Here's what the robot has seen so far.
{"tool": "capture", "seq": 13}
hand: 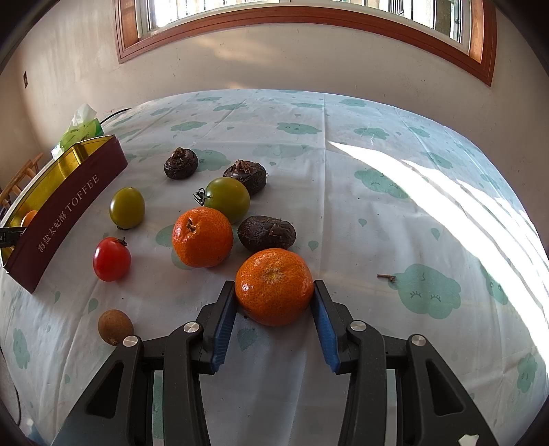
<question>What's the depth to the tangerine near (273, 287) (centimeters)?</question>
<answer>Roughly 9.7 centimeters from the viewpoint.</answer>
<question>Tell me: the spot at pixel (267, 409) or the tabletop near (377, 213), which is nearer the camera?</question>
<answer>The nearer one is the spot at pixel (267, 409).</answer>
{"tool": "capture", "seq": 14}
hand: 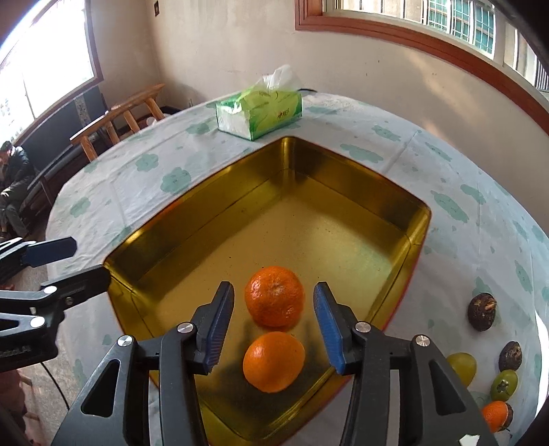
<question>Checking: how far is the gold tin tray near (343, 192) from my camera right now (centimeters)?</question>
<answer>22.2 centimeters, roughly.</answer>
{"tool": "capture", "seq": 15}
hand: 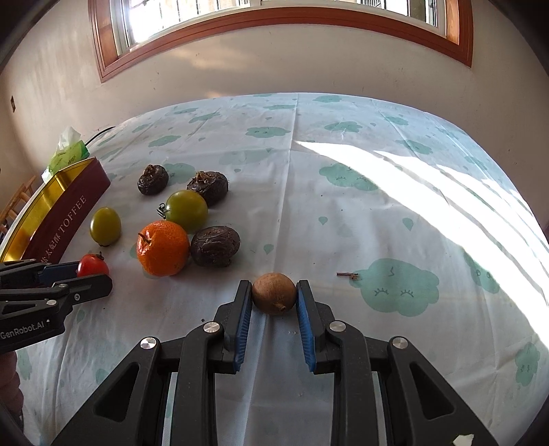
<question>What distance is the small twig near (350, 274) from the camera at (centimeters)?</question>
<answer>13.3 centimeters from the camera.</answer>
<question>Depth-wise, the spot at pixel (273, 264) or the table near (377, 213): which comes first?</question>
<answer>The spot at pixel (273, 264), by the look of it.</answer>
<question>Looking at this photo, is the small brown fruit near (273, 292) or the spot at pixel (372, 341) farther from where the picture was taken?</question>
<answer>The small brown fruit near (273, 292) is the farther one.</answer>
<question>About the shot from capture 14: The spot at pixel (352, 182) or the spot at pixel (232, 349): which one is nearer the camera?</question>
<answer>Looks like the spot at pixel (232, 349).</answer>
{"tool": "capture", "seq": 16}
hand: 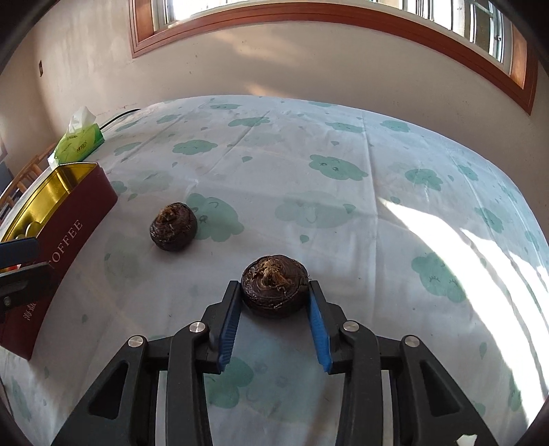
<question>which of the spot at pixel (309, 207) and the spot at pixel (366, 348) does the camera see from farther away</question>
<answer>The spot at pixel (309, 207) is the more distant one.</answer>
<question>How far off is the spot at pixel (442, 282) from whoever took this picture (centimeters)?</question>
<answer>Its depth is about 12.3 centimeters.</answer>
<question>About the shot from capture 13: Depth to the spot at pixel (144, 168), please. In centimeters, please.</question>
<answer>Close to 23.1 centimeters.</answer>
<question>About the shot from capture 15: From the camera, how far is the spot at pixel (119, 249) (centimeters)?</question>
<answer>Depth: 16.1 centimeters.</answer>
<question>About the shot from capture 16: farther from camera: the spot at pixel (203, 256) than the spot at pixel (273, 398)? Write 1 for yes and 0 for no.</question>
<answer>1</answer>
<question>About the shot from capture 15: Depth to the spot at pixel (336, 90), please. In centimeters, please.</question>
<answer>The spot at pixel (336, 90) sits about 55.5 centimeters away.</answer>
